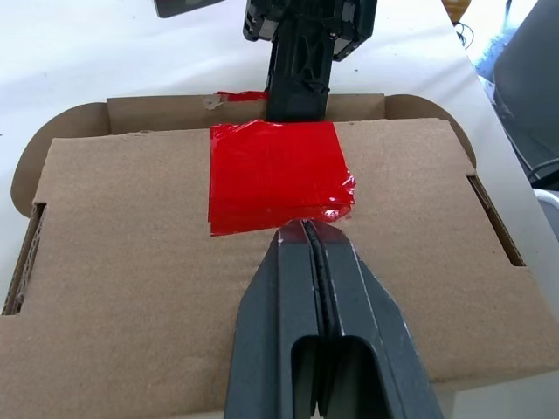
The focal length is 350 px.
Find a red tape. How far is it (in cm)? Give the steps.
Position in the image: (276, 174)
Edges: (210, 181), (345, 164)
Apparent span = sqrt((345 - 210)^2 + (181 - 164)^2) = 136 px
True span ≈ 4.7 cm
Distance from the camera = focal length * true span / apparent span = 350 * 4.7 / 136 = 12.1 cm
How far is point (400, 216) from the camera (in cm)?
11.2
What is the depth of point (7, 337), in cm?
8.4
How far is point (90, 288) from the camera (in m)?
0.094
